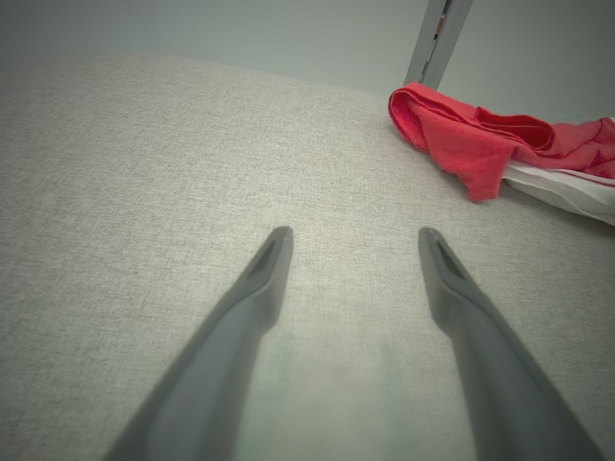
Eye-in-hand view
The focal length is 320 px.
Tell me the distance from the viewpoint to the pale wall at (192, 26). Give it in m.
0.578 meters, roughly.

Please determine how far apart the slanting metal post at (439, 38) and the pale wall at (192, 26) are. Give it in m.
0.465 meters

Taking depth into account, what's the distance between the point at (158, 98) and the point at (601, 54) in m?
0.817 meters

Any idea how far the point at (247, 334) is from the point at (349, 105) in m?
About 0.282 meters apart.

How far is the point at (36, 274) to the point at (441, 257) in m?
I get 0.176 meters.

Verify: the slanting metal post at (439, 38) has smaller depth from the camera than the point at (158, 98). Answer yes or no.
No

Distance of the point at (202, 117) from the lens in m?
0.253 meters from the camera.

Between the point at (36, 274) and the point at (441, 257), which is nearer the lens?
That's the point at (441, 257).

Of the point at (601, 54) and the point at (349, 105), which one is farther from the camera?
Probably the point at (601, 54).

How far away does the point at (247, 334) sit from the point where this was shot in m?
About 0.074 meters from the camera.

